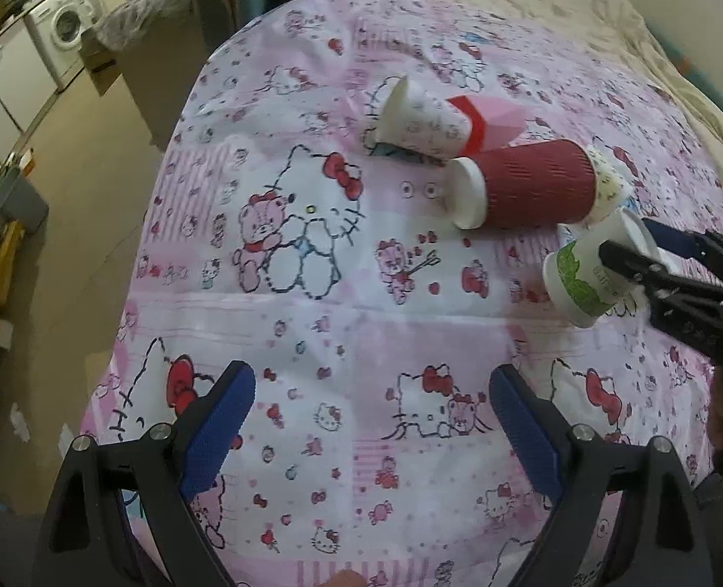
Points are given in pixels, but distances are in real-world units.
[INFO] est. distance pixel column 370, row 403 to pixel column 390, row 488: 5.9cm
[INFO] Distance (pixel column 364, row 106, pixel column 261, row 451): 32.3cm
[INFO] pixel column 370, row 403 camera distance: 20.0cm
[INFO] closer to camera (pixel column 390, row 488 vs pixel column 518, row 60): pixel column 390, row 488
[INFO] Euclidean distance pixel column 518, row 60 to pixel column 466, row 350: 50.6cm
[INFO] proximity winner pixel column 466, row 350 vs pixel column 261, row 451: pixel column 261, row 451
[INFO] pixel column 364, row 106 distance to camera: 29.1cm
